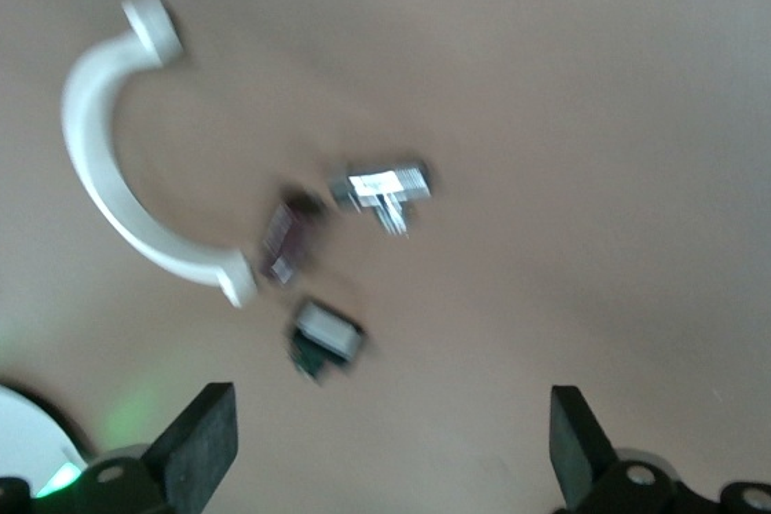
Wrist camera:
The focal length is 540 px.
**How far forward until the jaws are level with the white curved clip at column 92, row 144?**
The white curved clip at column 92, row 144: 19.7 centimeters.

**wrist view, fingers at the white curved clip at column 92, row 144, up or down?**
Shift up.

